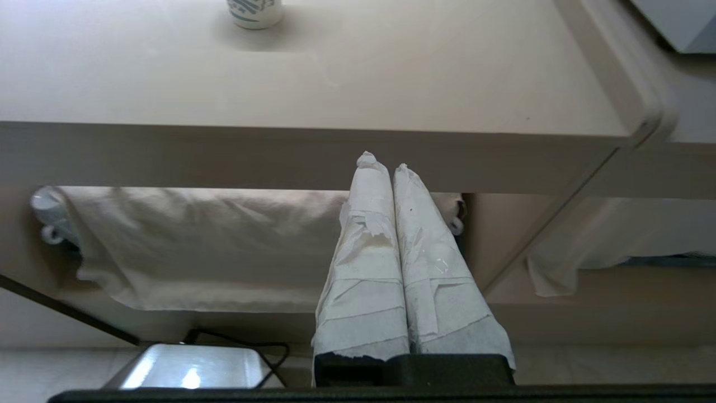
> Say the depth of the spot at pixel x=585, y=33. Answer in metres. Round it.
roughly 0.37 m
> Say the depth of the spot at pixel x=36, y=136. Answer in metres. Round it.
roughly 0.31 m
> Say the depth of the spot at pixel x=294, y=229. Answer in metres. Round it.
roughly 0.65 m
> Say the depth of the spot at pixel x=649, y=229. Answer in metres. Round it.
roughly 0.66 m
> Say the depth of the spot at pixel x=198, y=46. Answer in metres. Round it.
roughly 0.35 m
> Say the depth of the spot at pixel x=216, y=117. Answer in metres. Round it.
roughly 0.30 m
